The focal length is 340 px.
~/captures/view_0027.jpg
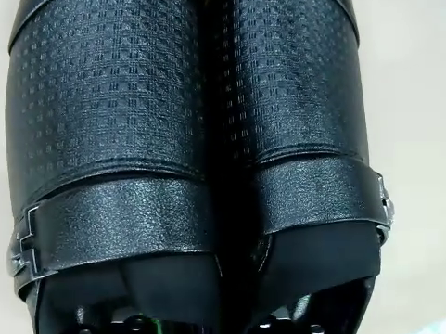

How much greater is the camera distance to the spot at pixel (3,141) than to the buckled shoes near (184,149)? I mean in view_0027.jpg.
I'd say 0.047 metres.

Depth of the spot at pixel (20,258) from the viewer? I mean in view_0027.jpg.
It's about 0.094 metres away.

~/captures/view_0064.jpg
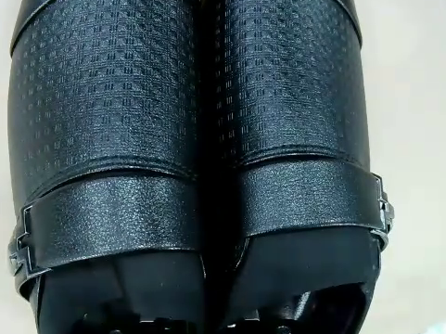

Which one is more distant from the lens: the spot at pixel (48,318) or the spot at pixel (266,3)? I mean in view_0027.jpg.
It's the spot at pixel (266,3).

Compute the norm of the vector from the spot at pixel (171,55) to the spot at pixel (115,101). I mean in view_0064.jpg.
About 0.026 metres apart.

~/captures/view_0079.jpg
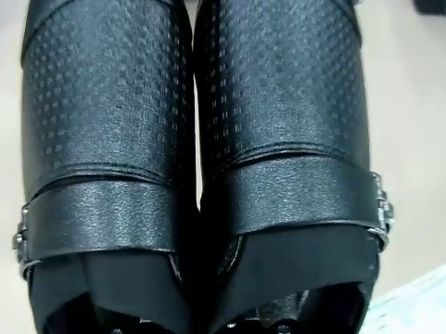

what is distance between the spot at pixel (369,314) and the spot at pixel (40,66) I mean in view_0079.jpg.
0.689 metres or so.

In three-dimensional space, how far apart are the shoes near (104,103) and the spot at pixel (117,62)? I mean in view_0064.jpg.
That's roughly 0.015 metres.

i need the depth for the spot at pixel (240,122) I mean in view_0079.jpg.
Around 0.111 metres.

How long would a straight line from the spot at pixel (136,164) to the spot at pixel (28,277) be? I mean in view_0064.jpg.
Roughly 0.052 metres.

